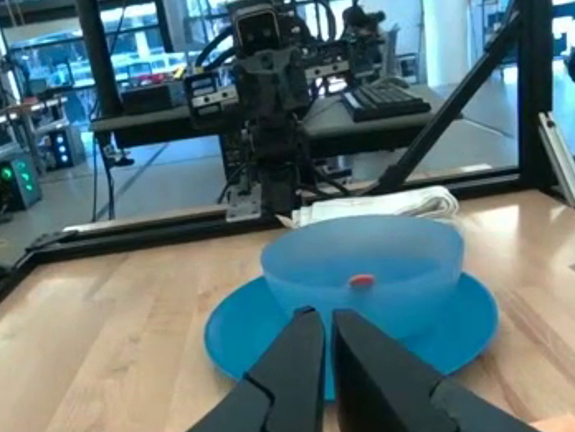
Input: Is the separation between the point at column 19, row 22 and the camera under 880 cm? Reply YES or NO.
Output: YES.
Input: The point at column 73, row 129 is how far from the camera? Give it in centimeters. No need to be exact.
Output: 497 cm.
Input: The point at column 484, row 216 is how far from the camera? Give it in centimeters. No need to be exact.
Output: 69 cm from the camera.
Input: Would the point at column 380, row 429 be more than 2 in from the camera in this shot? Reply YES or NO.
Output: YES.
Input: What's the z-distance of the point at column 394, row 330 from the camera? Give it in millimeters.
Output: Around 400 mm.
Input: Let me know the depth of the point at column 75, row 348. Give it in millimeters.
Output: I'd say 510 mm.
